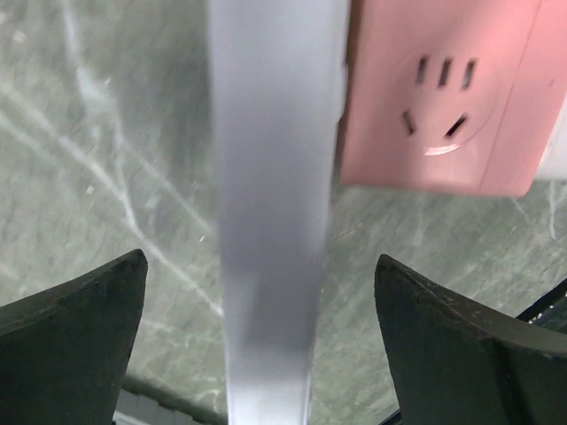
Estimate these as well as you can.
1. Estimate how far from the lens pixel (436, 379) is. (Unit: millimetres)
Approx. 91 millimetres
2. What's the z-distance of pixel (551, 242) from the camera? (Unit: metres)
Approx. 0.211 metres
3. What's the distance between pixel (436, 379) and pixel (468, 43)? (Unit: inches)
Approx. 3.3 inches
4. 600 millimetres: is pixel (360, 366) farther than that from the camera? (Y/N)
N
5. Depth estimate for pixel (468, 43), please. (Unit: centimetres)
Approx. 10.0 centimetres
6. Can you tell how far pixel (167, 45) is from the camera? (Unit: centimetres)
Approx. 15.3 centimetres
